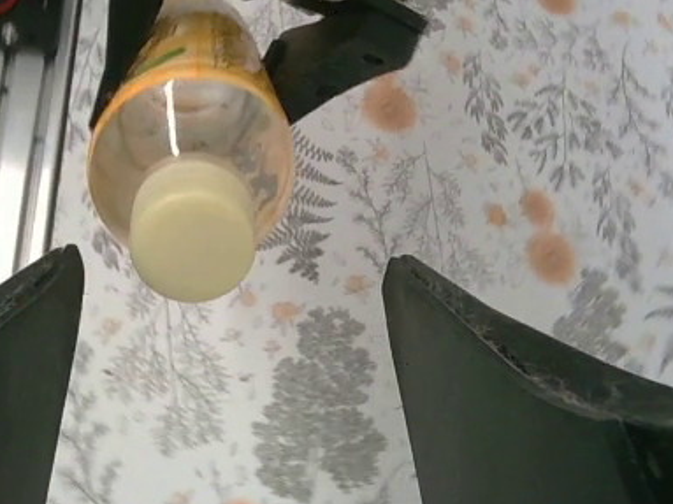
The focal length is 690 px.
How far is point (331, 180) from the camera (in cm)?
53.2
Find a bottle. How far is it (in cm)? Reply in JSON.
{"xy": [192, 164], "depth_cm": 16.3}
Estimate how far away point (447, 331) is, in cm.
10.4
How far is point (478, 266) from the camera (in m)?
0.524
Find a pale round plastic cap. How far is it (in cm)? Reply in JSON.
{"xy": [192, 236], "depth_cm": 15.5}
